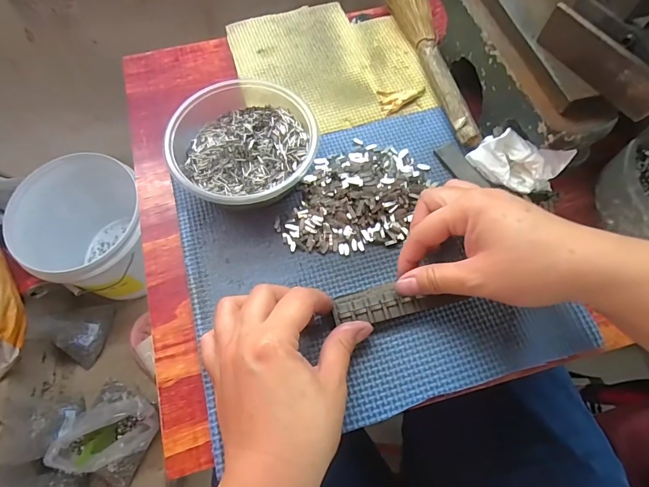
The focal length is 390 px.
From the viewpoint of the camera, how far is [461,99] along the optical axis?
34.9 cm

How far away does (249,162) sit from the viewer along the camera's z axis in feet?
0.99

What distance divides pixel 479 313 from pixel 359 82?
241mm

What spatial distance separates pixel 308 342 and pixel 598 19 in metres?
0.30

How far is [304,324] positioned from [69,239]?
2.978 feet

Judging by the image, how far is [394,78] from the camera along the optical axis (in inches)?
15.11

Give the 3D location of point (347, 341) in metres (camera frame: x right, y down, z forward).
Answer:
(0.015, 0.064, 0.255)

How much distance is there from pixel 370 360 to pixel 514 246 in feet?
0.39

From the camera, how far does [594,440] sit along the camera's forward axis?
0.37 meters

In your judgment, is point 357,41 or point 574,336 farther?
point 357,41

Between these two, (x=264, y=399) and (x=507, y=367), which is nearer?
(x=264, y=399)

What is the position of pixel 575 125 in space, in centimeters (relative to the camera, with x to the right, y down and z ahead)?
(17.4, -8.2, 28.0)

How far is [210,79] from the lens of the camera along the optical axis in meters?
0.39

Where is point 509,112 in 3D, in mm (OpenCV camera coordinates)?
(146, -104, 318)

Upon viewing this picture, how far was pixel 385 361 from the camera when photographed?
0.27 meters

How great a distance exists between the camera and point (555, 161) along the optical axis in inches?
12.15

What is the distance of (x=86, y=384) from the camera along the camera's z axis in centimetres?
86.8

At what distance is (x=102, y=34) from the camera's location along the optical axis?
0.58m

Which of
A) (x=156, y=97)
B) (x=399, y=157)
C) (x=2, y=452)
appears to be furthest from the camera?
(x=2, y=452)

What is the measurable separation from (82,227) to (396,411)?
96.1 centimetres

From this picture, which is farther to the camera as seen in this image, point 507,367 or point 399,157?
point 399,157

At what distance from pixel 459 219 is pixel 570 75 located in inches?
5.45

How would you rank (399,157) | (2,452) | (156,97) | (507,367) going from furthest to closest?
1. (2,452)
2. (156,97)
3. (399,157)
4. (507,367)
